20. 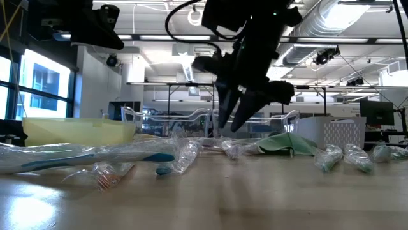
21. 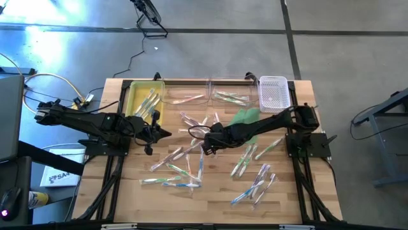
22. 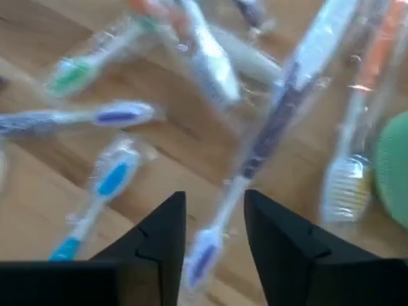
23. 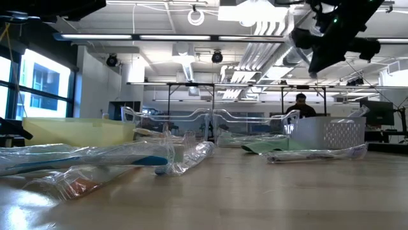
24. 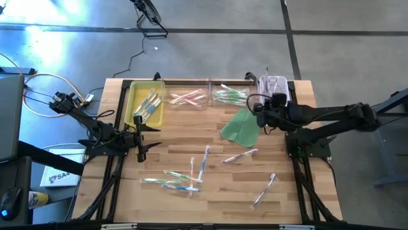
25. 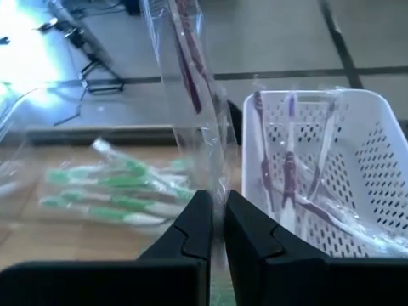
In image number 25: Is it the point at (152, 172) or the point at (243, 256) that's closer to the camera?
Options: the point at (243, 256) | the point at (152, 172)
the point at (243, 256)
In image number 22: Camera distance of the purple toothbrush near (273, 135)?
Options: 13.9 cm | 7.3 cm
13.9 cm
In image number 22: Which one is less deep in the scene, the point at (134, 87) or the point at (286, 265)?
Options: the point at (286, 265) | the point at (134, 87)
the point at (286, 265)
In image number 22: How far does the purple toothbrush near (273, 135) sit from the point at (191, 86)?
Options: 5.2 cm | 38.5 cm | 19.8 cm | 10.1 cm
5.2 cm
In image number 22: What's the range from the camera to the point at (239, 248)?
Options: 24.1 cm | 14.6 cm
14.6 cm
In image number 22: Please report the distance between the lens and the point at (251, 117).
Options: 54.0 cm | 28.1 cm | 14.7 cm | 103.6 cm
14.7 cm
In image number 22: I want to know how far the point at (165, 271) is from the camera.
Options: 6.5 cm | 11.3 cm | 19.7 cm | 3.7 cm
6.5 cm
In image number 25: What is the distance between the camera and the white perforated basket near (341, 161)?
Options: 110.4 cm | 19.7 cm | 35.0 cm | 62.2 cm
35.0 cm
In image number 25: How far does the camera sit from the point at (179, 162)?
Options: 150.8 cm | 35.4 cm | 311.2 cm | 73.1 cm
35.4 cm
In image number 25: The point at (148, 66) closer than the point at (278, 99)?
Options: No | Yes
No
